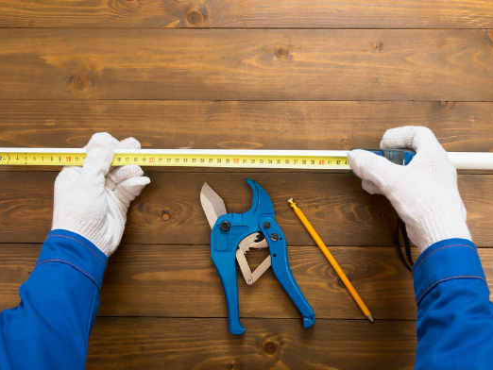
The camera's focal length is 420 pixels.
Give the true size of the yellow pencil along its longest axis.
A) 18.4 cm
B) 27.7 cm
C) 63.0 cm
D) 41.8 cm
A) 18.4 cm
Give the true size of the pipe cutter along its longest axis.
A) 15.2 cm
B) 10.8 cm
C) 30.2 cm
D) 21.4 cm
D) 21.4 cm
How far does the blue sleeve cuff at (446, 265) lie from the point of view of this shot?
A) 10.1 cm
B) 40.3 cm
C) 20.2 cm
B) 40.3 cm
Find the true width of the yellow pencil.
0.8 cm
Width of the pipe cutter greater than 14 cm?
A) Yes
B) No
B) No
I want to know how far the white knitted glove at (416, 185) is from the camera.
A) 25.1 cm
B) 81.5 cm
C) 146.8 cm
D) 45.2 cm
D) 45.2 cm
